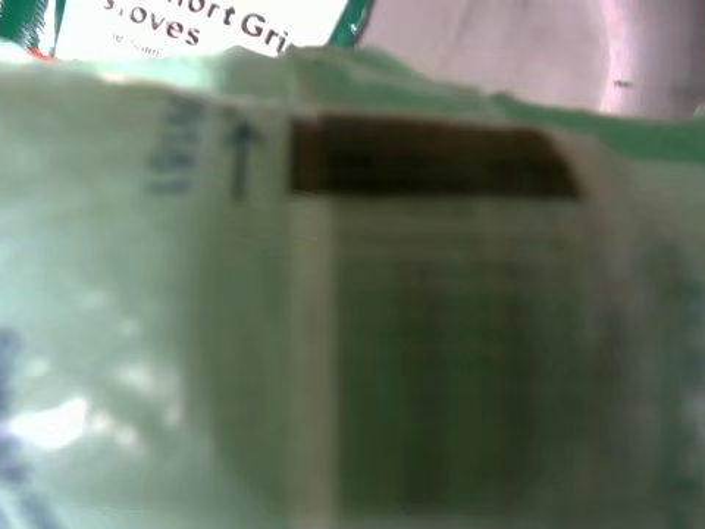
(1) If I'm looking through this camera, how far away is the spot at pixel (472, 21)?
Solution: ~12.7 centimetres
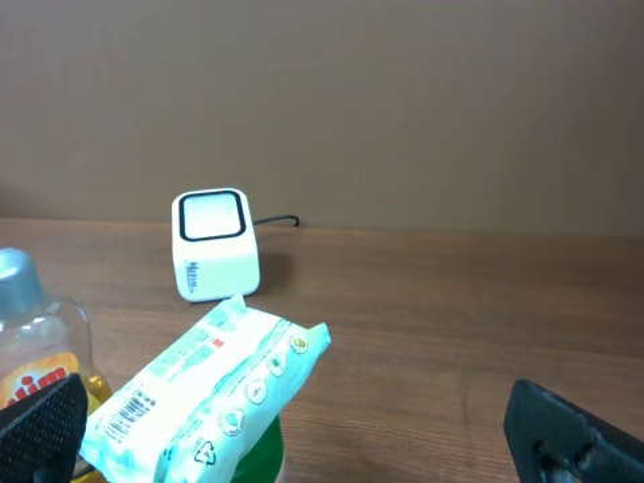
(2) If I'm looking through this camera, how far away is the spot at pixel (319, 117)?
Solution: ~56.4 centimetres
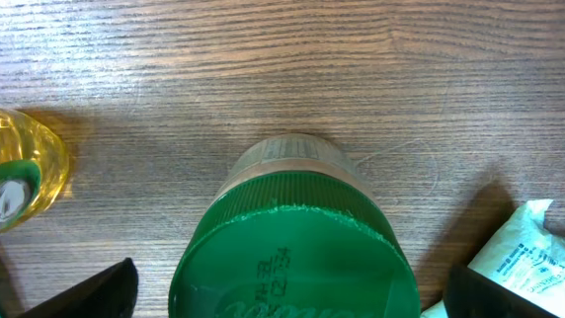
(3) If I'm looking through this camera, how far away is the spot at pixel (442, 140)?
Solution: ~15.1 centimetres
